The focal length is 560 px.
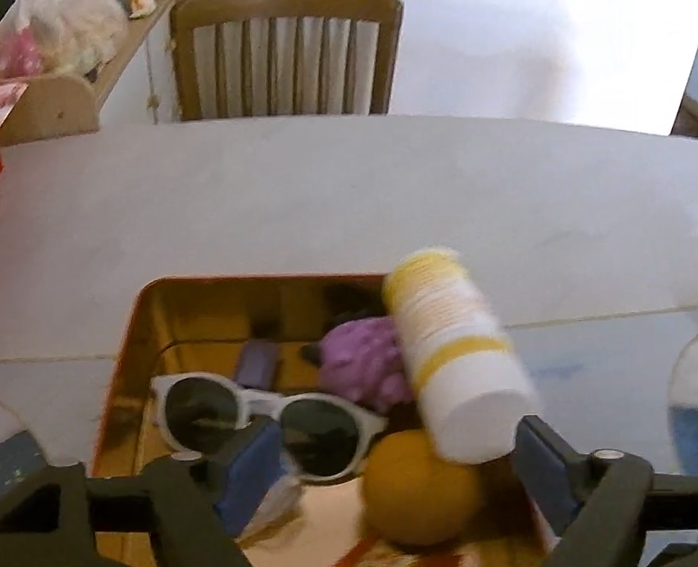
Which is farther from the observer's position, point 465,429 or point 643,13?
point 643,13

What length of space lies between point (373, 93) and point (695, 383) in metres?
0.924

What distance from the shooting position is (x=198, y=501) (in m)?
0.086

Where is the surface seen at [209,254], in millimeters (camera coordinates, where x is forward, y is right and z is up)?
(405, -103, 21)

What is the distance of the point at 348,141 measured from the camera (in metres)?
0.536

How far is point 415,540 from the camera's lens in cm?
21.7

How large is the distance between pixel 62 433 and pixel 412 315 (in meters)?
0.212

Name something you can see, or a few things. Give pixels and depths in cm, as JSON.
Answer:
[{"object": "white-and-yellow bottle", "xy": [453, 357], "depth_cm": 21.6}, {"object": "orange ball", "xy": [420, 487], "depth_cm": 21.3}]

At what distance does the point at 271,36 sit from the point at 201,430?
96.4 centimetres

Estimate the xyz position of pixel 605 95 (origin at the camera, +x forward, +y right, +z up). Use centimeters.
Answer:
(126.7, 64.9, 48.8)

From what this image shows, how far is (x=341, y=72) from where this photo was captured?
1.096m

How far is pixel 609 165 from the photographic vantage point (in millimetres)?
536

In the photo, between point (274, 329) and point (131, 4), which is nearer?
point (274, 329)

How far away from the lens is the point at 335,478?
0.263 meters

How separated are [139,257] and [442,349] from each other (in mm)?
269

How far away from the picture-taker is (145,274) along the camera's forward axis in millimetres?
386

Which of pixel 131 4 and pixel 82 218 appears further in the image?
pixel 131 4

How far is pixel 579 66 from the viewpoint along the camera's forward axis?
3.971ft
